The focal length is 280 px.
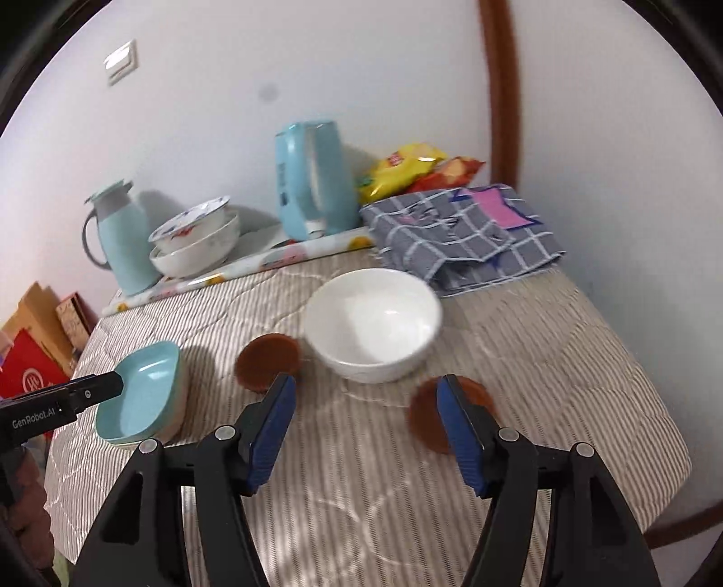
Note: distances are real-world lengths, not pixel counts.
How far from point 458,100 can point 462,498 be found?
0.683 m

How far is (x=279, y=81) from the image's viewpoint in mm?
385

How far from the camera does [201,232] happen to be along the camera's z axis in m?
0.394

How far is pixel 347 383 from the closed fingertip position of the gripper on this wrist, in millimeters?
142

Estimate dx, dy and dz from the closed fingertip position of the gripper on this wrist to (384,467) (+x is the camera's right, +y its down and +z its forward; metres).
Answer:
(0.013, 0.092, 0.069)

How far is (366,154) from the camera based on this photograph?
0.521 meters

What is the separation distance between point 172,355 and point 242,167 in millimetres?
403

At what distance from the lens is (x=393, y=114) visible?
0.473 metres

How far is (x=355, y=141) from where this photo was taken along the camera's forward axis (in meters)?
0.499

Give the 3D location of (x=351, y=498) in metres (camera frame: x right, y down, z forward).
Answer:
(-0.012, 0.149, 0.180)

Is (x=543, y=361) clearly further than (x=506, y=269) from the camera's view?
No

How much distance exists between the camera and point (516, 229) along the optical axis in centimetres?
36.4

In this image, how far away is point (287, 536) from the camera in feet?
0.515

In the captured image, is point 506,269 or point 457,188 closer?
point 506,269

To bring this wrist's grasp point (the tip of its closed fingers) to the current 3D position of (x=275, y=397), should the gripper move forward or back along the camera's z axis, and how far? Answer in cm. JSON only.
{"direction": "back", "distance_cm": 3.7}

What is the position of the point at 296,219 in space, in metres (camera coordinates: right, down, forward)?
(-0.116, -0.146, 0.433)

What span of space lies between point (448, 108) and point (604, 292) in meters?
0.490

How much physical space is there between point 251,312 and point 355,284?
0.536 feet

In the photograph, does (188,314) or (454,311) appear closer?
(454,311)

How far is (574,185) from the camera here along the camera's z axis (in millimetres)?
372

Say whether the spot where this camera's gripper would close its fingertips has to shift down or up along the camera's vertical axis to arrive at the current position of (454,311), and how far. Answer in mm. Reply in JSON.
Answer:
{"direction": "up", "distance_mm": 32}

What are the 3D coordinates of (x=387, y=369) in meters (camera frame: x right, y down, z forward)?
(0.016, 0.048, 0.212)

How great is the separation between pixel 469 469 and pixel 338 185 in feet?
1.431

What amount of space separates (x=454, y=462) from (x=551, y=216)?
525mm

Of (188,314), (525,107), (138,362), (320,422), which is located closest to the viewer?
(320,422)

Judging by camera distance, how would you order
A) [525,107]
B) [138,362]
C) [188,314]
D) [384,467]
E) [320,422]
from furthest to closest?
[525,107] → [188,314] → [138,362] → [320,422] → [384,467]

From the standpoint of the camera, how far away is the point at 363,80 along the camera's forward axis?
41.5cm
